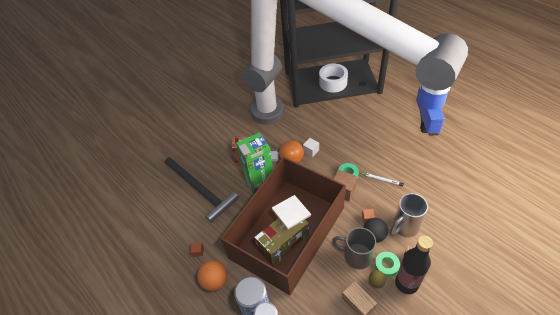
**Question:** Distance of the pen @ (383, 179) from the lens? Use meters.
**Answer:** 1.25

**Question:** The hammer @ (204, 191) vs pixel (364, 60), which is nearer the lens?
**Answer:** hammer @ (204, 191)

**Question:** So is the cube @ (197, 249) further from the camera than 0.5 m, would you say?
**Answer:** Yep

